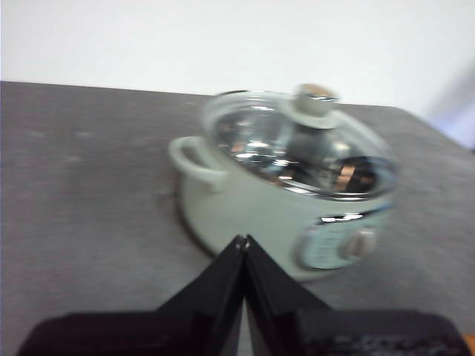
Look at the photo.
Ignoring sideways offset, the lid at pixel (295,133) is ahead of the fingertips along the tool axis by 26.7cm.
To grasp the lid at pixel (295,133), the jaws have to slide right.
